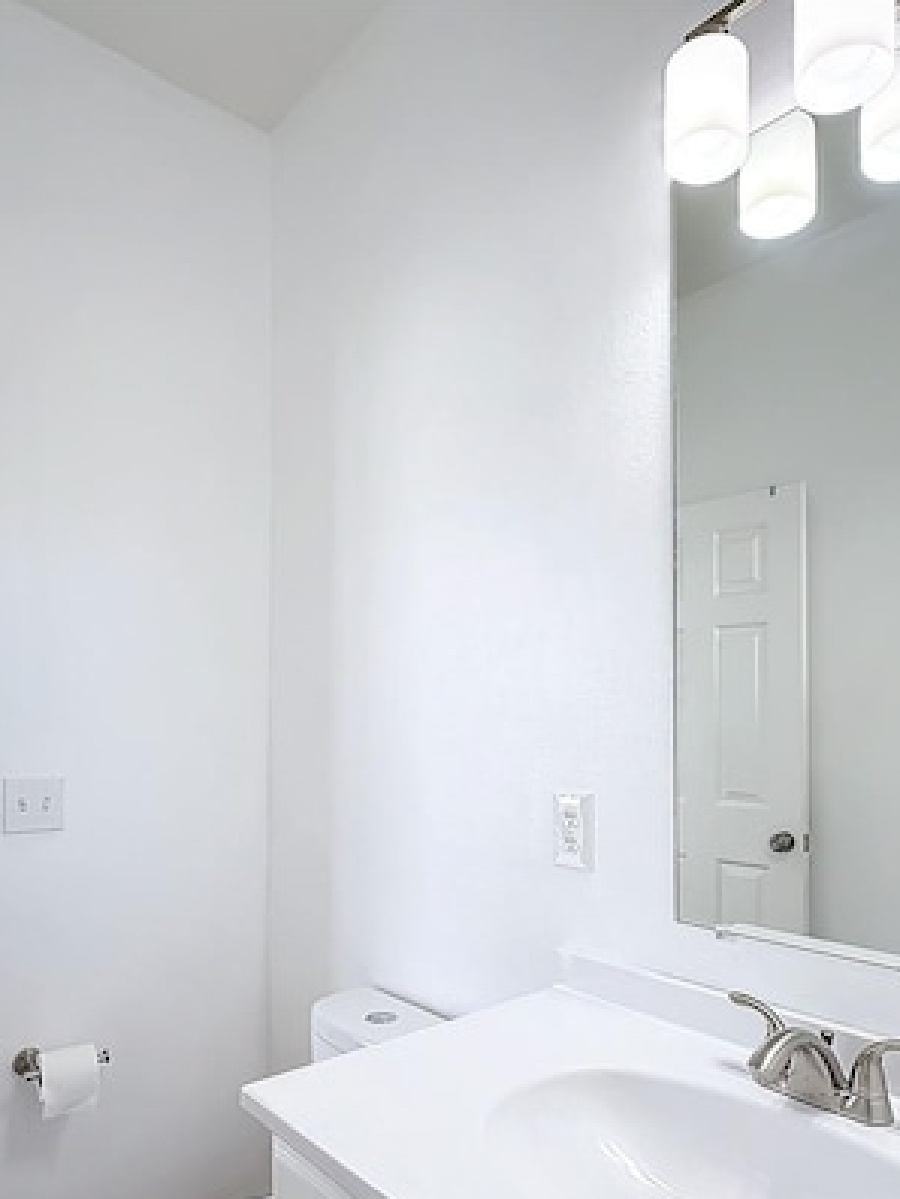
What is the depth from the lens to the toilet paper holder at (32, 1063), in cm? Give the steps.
Opposite edges: (11, 1064), (109, 1063)
Physical size across the view ≈ 18.9 cm
Apparent size = √((109 - 11)² + (1064 - 1063)²) = 98 px
Focal length ≈ 850 px
Distance from the camera = focal length · physical size / apparent size = 850 · 18.9 / 98 = 163.9 cm
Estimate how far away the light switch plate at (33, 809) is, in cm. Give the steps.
Opposite edges: (2, 805), (64, 805)
Physical size across the view ≈ 12.3 cm
Apparent size = 64 - 2 = 62 px
Distance from the camera = focal length · physical size / apparent size = 850 · 12.3 / 62 = 168.6 cm
